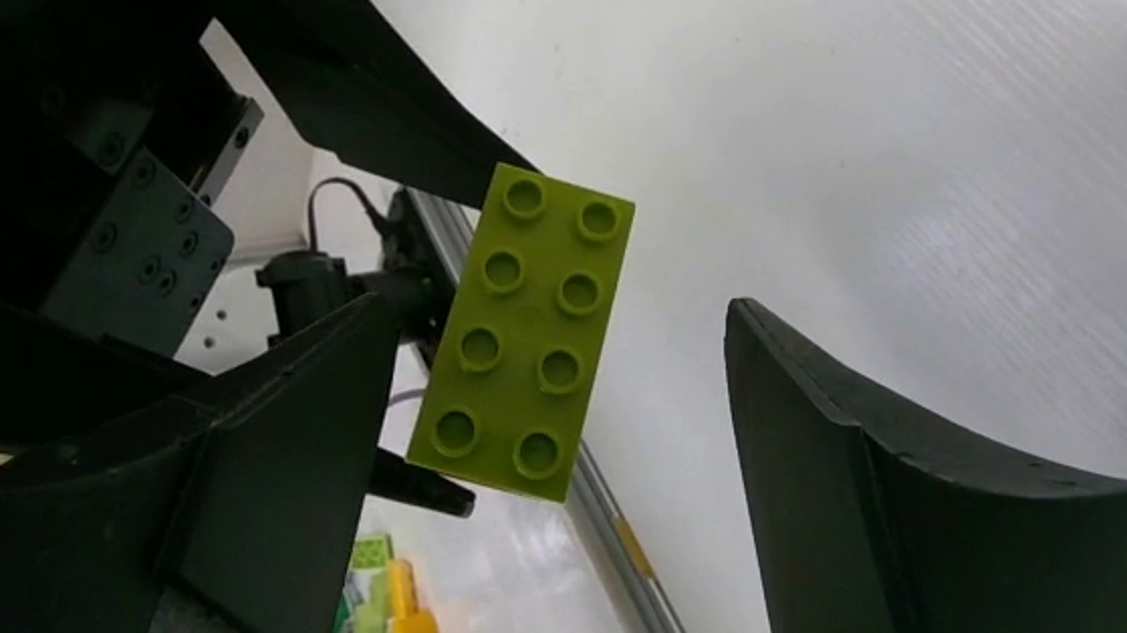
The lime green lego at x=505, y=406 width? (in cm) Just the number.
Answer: 3.0
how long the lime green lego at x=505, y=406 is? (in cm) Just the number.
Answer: 6.1
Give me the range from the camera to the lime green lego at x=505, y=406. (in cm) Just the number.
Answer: 15.2
